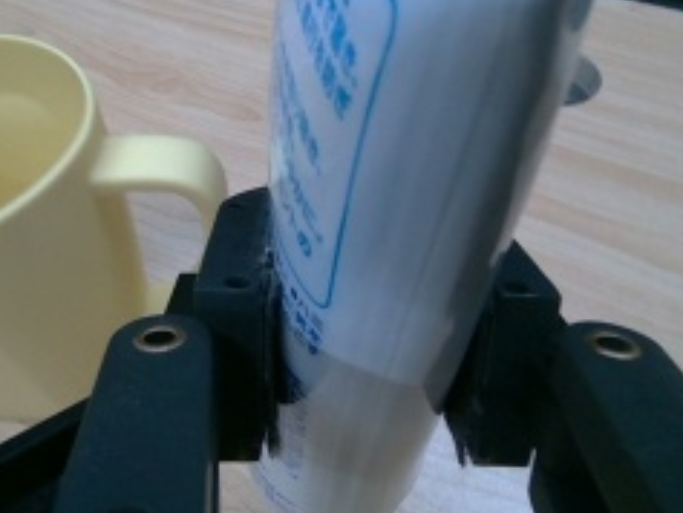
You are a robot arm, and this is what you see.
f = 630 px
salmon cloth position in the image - Salmon cloth not found
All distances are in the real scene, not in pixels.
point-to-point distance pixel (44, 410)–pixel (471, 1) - 19.5cm
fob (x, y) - No fob in view
